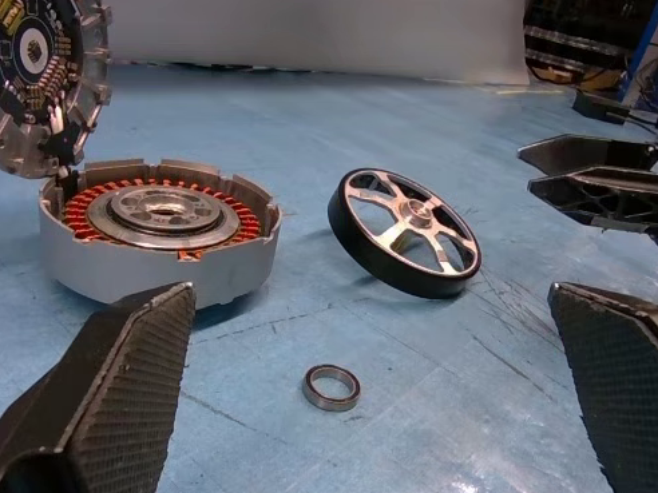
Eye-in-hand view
The nearer to the camera, of pixel (619, 412) and pixel (253, 437), is pixel (619, 412).
The distance from pixel (567, 258) to pixel (482, 309) is 110 mm.
Along the optical axis, pixel (359, 150) is offset behind pixel (224, 360) by 263 mm.
In this photo, of pixel (482, 309) and pixel (567, 258), the more distant one is pixel (567, 258).
